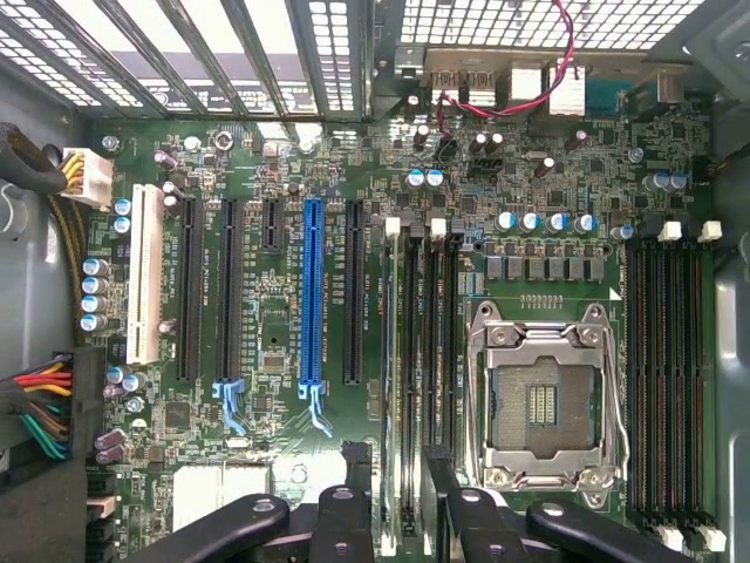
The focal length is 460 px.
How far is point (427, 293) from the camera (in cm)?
23.5
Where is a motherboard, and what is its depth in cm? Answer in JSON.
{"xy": [391, 286], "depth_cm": 23.4}
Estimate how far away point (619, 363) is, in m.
0.236
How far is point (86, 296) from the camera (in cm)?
23.2
